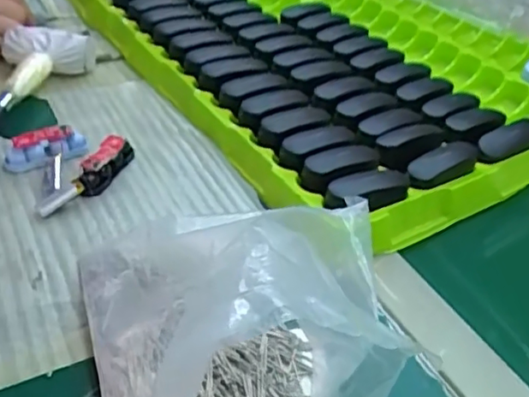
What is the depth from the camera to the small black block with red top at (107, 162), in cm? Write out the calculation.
Edges: (130, 143), (79, 193)
Real size across the view ~ 5.4 cm
Size in pixels = sqrt((130 - 79)**2 + (193 - 143)**2) = 71 px
Focal length ~ 600 px
Depth = focal length * real size / size in pixels = 600 * 5.4 / 71 = 45.6 cm
